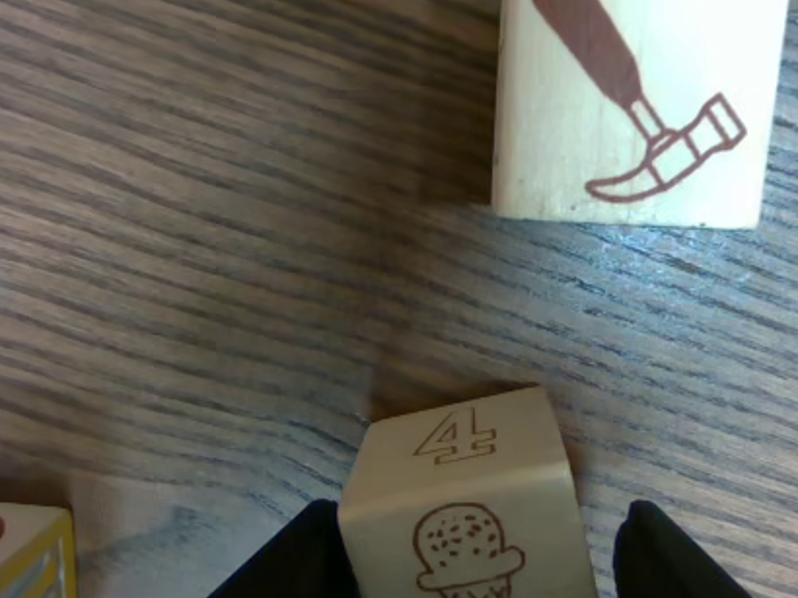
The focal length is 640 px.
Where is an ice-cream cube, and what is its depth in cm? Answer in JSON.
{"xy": [466, 526], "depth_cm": 8.0}
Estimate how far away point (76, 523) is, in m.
0.113
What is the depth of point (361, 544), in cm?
8.2
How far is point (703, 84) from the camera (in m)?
0.067
